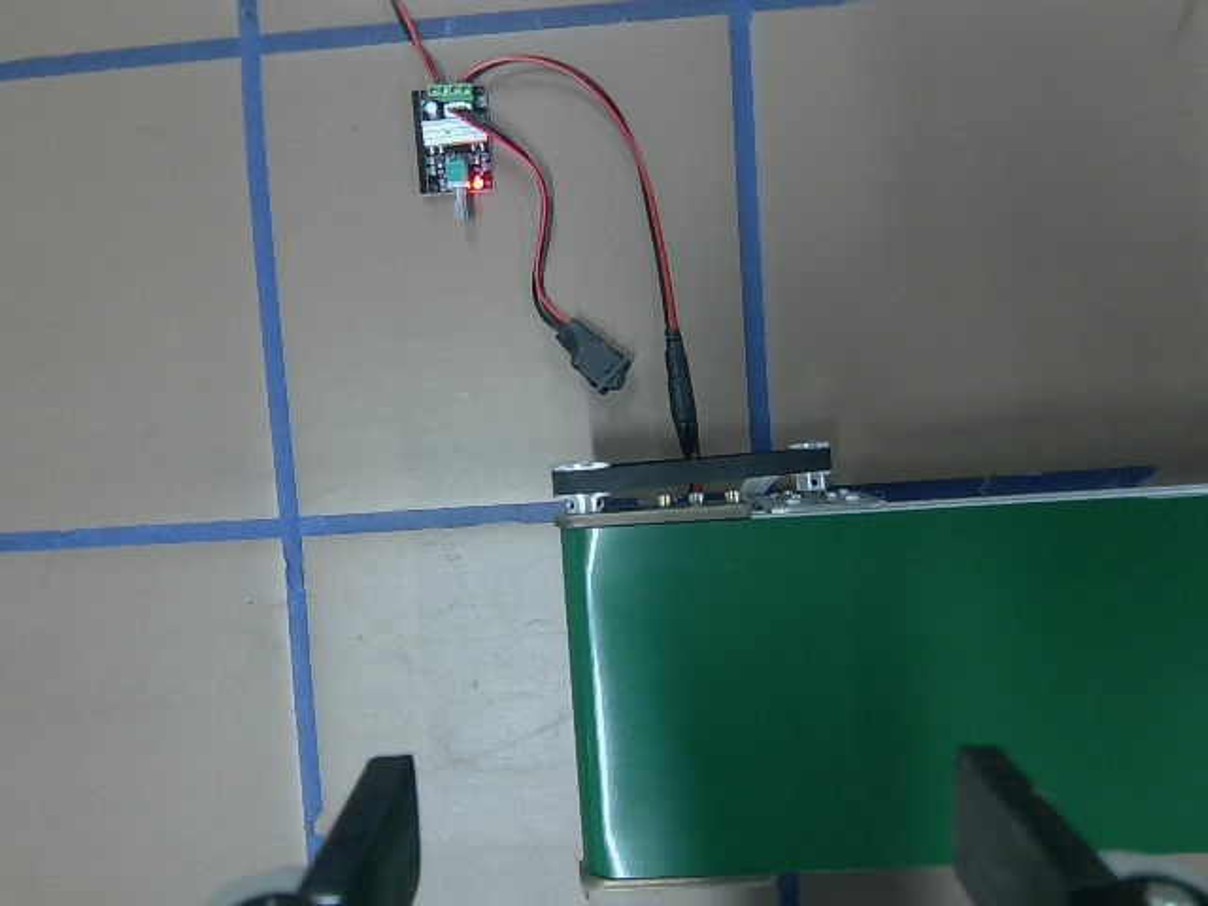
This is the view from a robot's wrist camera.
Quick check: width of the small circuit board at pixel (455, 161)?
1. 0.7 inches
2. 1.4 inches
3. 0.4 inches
2. 1.4 inches
